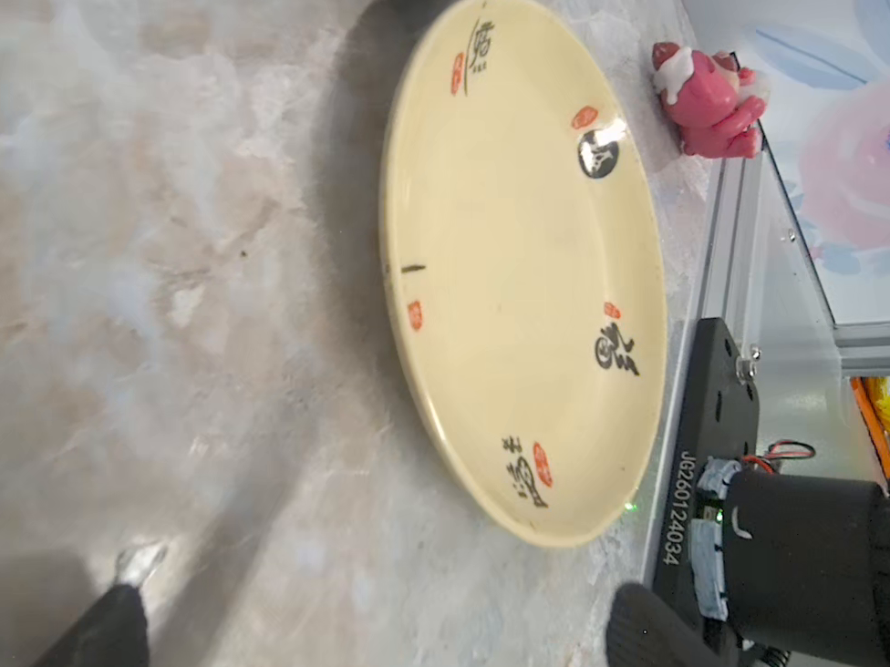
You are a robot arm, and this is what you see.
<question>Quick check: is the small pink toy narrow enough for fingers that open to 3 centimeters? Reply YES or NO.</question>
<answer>NO</answer>
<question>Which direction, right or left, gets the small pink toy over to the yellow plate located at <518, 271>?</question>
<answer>Left</answer>
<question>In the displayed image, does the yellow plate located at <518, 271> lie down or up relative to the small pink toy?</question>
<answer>Down</answer>
